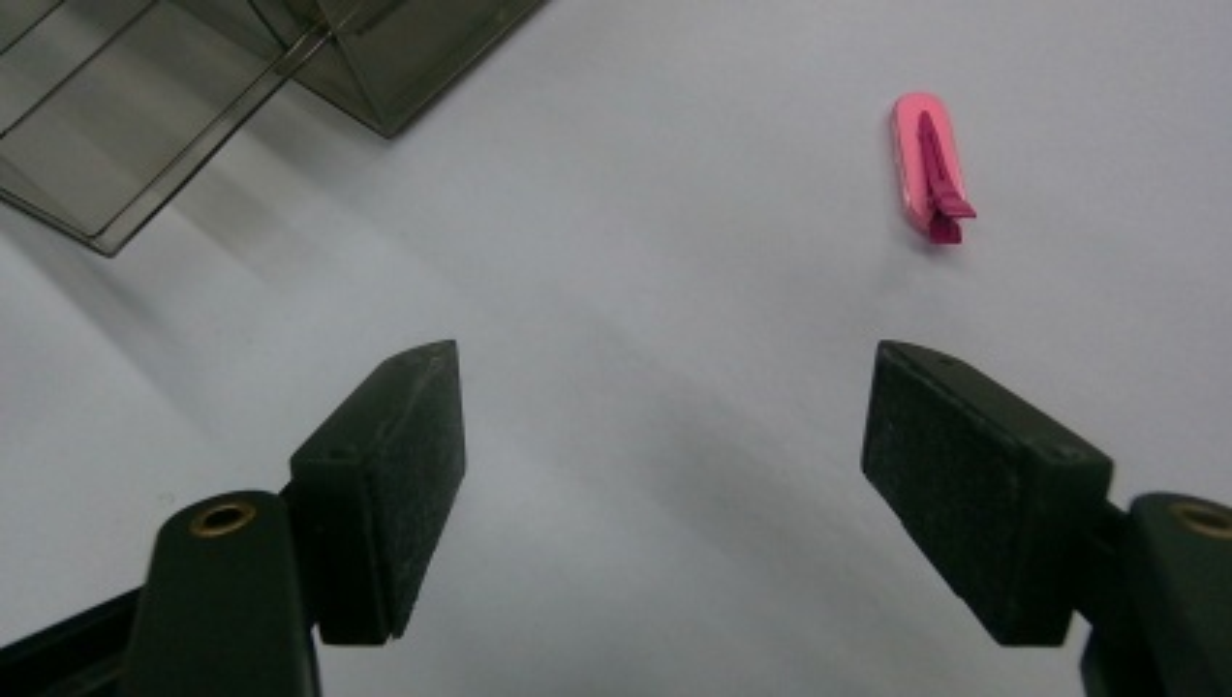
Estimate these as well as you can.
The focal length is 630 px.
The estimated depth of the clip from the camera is 17 centimeters.
